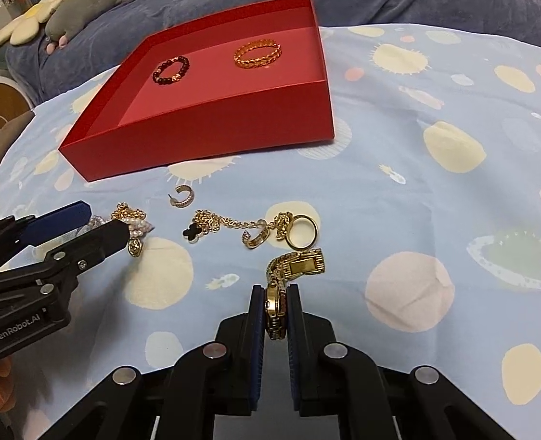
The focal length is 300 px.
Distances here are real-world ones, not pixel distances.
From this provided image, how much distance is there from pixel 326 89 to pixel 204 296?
0.14 meters

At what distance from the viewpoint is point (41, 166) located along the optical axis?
308 mm

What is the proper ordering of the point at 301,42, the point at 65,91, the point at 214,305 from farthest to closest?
the point at 65,91, the point at 301,42, the point at 214,305

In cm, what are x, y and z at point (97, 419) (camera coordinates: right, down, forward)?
(-4.2, 4.8, 5.0)

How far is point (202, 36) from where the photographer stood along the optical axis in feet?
1.14

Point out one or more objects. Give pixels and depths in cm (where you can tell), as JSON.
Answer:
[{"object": "gold hoop earring", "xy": [182, 196]}, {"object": "gold bangle", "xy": [258, 53]}, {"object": "red tray", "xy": [226, 135], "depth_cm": 20.4}, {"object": "gold ring", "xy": [302, 232]}, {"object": "dark bead bracelet", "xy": [171, 70]}, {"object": "gold watch", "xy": [296, 267], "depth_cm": 16.0}]

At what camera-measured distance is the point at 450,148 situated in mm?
179

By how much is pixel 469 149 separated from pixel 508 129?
61mm

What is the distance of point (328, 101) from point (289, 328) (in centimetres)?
14.1

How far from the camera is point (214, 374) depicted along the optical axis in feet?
0.24

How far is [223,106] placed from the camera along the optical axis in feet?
0.60

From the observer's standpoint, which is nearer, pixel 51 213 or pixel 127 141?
pixel 51 213

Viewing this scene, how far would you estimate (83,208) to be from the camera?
0.19m

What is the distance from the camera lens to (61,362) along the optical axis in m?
0.15

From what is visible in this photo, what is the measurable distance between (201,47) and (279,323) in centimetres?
39.0

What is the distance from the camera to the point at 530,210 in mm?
141

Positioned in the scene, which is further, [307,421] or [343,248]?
[343,248]

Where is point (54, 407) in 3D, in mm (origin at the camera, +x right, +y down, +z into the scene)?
(-151, 131, 134)
